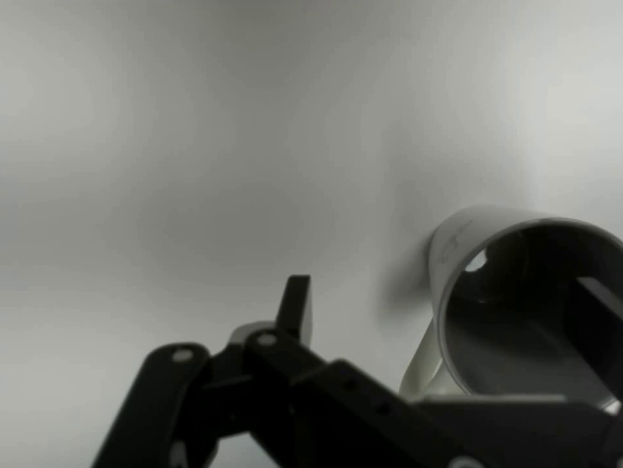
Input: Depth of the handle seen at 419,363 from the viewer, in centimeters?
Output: 24.5 centimeters
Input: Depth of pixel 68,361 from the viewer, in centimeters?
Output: 35.0 centimeters
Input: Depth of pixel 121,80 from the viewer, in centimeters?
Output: 30.7 centimeters
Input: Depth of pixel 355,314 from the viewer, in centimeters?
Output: 31.5 centimeters
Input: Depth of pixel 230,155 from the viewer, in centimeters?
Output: 30.6 centimeters
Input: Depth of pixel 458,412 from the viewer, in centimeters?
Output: 9.1 centimeters
